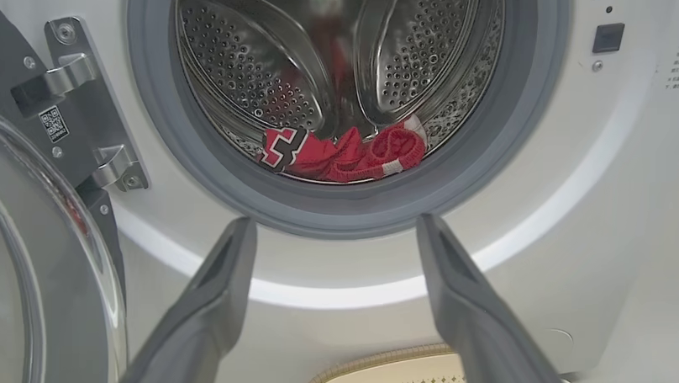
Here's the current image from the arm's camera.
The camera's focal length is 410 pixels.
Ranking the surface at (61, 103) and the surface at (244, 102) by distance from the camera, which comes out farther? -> surface at (244, 102)
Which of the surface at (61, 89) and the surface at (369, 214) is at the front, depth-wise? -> surface at (61, 89)
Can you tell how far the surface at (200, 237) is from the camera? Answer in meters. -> 0.360
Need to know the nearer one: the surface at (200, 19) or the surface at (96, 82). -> surface at (96, 82)
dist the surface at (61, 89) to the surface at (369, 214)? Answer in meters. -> 0.240
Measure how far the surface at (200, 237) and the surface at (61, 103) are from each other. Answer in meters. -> 0.157
